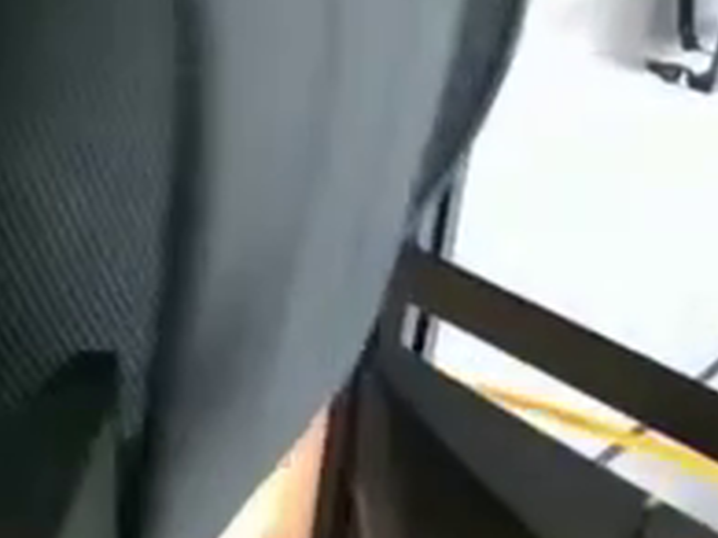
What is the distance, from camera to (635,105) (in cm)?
259.6

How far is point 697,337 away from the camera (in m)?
3.51

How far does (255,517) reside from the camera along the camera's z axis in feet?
1.11

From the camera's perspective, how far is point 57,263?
116 millimetres

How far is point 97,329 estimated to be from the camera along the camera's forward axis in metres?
0.12

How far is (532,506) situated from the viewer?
0.08 meters

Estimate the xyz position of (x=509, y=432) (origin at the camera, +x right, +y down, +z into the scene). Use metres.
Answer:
(0.010, 0.012, 0.090)

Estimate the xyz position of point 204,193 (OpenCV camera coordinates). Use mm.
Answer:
(-14, -6, 102)

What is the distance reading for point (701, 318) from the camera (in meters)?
3.47

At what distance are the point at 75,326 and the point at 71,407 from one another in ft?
0.10

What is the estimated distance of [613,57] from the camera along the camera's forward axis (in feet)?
7.97

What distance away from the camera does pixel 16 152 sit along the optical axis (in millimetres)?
111

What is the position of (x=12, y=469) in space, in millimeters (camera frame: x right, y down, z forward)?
(-23, 13, 77)
